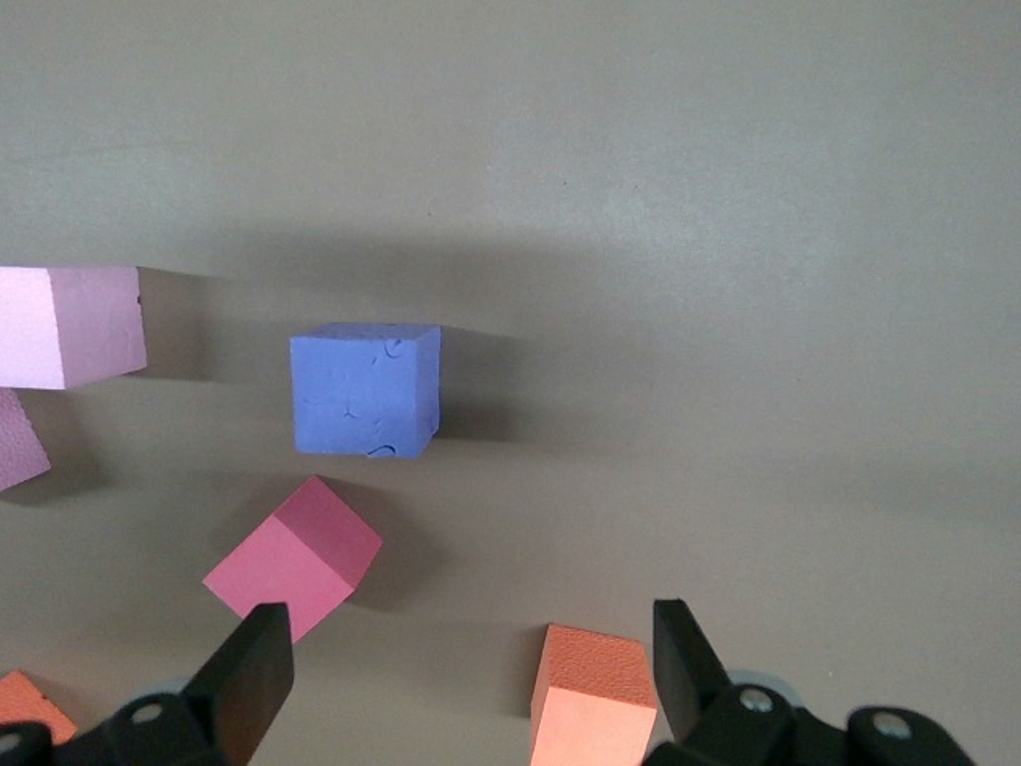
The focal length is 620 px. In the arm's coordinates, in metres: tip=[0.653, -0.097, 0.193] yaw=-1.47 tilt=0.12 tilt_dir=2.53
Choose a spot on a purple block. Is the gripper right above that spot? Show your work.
Purple block: at (364, 391)
Spot straight below the gripper: (519, 417)
Error right in the image ≈ -0.071 m
Error up in the image ≈ 0.028 m
Image right, in the arm's axes = (cos(yaw), sin(yaw)) = (cos(-1.47), sin(-1.47)) = (0.101, -0.995)
Image up, in the arm's axes = (-sin(yaw), cos(yaw)) = (0.995, 0.101)
Move = error right × image right + error up × image up = -0.071 × (0.101, -0.995) + 0.028 × (0.995, 0.101) = (0.021, 0.073) m
Goal = tip + move = (0.653, -0.097) + (0.021, 0.073) = (0.674, -0.024) m
Length of the move = √(0.021² + 0.073²) = 0.076 m
Lined up (within 0.02 m)? 0.076 ≥ 0.02, so no
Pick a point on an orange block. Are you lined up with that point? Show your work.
Orange block: at (595, 704)
Spot straight below the gripper: (519, 417)
Error right in the image ≈ 0.044 m
Error up in the image ≈ -0.144 m
Image right, in the arm's axes = (cos(yaw), sin(yaw)) = (cos(-1.47), sin(-1.47)) = (0.101, -0.995)
Image up, in the arm's axes = (-sin(yaw), cos(yaw)) = (0.995, 0.101)
Move = error right × image right + error up × image up = 0.044 × (0.101, -0.995) + (-0.144) × (0.995, 0.101) = (-0.139, -0.058) m
Goal = tip + move = (0.653, -0.097) + (-0.139, -0.058) = (0.514, -0.155) m
Length of the move = √((-0.139)² + (-0.058)²) = 0.151 m
Lined up (within 0.02 m)? 0.151 ≥ 0.02, so no
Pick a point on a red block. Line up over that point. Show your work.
Red block: at (295, 559)
Spot straight below the gripper: (519, 417)
Error right in the image ≈ -0.114 m
Error up in the image ≈ -0.062 m
Image right, in the arm's axes = (cos(yaw), sin(yaw)) = (cos(-1.47), sin(-1.47)) = (0.101, -0.995)
Image up, in the arm's axes = (-sin(yaw), cos(yaw)) = (0.995, 0.101)
Move = error right × image right + error up × image up = -0.114 × (0.101, -0.995) + (-0.062) × (0.995, 0.101) = (-0.073, 0.107) m
Goal = tip + move = (0.653, -0.097) + (-0.073, 0.107) = (0.580, 0.010) m
Length of the move = √((-0.073)² + 0.107²) = 0.130 m
Lined up already (within 0.02 m)? 0.130 ≥ 0.02, so no
